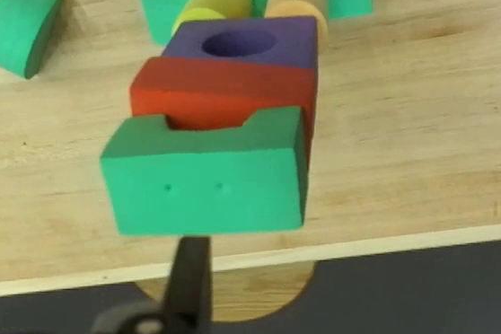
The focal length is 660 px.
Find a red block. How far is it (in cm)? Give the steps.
Pixel: (209, 92)
Opposite edges: (130, 94), (314, 113)
Size in the image = √((314 − 130)² + (113 − 94)²) = 185 px
Real size ≈ 7.6 cm
Distance from the camera = focal length × real size / size in the image = 660 × 7.6 / 185 = 27.1 cm
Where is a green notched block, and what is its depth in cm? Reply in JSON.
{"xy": [209, 182], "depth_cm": 24.9}
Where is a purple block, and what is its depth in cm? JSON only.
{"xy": [273, 40], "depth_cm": 33.9}
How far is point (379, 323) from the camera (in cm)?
195.4
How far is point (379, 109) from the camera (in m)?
0.558
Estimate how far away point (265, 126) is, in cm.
25.4
